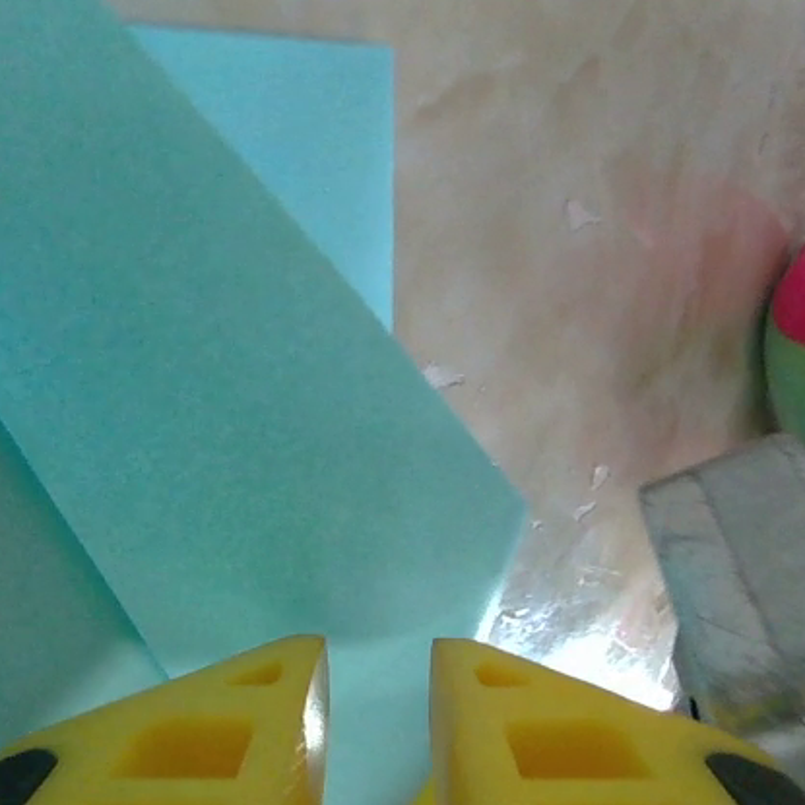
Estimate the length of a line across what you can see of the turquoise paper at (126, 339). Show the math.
Physical size ≈ 4.0 cm
Endpoints: (9, 433), (286, 214)
Size in the image = sqrt((286 - 9)^2 + (433 - 214)^2) = 353 px
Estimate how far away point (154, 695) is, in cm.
7.5
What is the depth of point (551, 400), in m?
0.170
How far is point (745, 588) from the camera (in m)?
0.091
